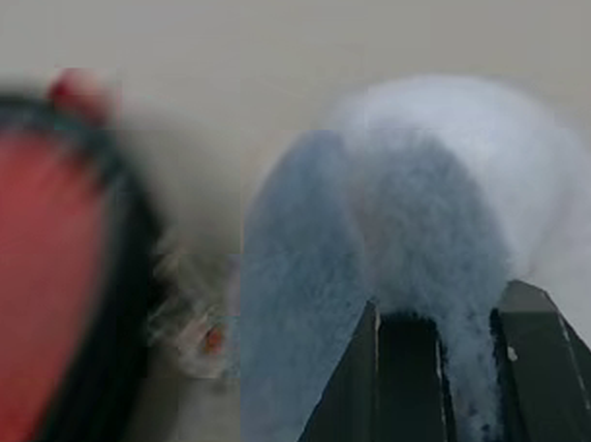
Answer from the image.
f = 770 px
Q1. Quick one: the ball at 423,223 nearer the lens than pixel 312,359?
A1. Yep

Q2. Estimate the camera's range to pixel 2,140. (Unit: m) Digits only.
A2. 0.239

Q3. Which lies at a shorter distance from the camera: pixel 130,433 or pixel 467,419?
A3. pixel 467,419

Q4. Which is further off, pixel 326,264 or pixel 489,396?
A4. pixel 326,264

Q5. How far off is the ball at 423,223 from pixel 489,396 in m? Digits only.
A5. 0.020

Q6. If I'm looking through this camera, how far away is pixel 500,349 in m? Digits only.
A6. 0.072

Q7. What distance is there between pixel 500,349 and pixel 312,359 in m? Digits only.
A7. 0.035

